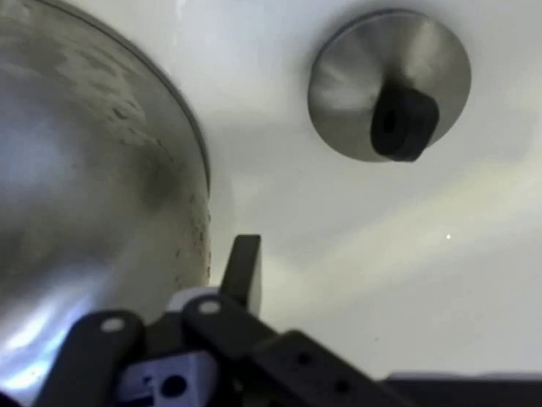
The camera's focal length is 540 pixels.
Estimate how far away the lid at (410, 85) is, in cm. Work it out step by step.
Real size ≈ 7.4 cm
Edges: (307, 85), (470, 85)
Size in the image = 470 - 307 = 163 px
Depth = focal length * real size / size in the image = 540 * 7.4 / 163 = 24.5 cm
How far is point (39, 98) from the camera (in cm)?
17.2
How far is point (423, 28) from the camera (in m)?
0.228
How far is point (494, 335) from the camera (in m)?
0.372
